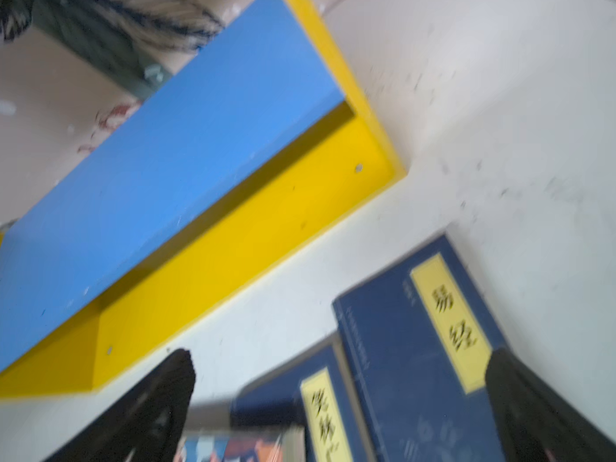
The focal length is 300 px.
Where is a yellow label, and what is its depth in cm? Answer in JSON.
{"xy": [464, 343], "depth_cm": 22.3}
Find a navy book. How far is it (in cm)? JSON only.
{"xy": [420, 333], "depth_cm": 24.3}
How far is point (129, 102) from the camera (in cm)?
54.9
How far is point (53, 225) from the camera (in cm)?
34.9
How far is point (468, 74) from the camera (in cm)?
33.5
